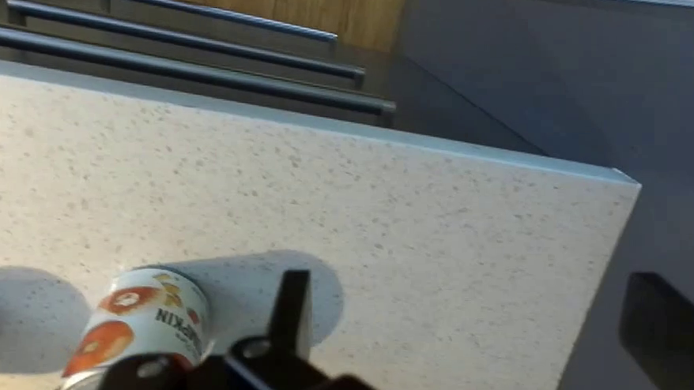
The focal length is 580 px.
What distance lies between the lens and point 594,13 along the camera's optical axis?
51.4cm

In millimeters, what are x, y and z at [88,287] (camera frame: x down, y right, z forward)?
(63, -175, 393)

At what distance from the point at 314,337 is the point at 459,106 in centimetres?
38.7

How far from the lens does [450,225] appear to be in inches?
16.11

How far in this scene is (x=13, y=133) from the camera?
351 millimetres

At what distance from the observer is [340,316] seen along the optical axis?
1.393ft

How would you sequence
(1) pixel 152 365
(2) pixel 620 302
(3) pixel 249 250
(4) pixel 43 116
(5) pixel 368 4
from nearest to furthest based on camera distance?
1. (1) pixel 152 365
2. (4) pixel 43 116
3. (3) pixel 249 250
4. (2) pixel 620 302
5. (5) pixel 368 4

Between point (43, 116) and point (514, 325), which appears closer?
point (43, 116)

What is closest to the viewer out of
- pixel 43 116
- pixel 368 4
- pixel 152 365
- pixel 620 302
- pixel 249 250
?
pixel 152 365

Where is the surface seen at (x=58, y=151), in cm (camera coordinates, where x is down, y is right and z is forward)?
(-2.6, -17.6, 35.8)

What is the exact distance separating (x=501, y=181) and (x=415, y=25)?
78.1 centimetres

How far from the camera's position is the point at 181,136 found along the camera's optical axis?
0.364 meters

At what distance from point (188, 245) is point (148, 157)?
0.065 m

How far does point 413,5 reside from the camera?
1.150 meters

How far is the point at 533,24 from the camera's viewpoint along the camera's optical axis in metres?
0.631

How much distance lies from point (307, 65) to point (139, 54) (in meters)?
0.185

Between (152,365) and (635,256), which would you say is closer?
(152,365)

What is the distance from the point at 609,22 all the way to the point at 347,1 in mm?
801

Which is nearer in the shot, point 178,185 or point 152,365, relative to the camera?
point 152,365

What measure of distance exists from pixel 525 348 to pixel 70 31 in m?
0.480

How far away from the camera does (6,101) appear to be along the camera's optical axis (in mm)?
345

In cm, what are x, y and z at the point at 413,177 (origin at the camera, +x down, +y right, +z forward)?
(-1.2, 4.5, 39.3)

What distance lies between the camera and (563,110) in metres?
0.540
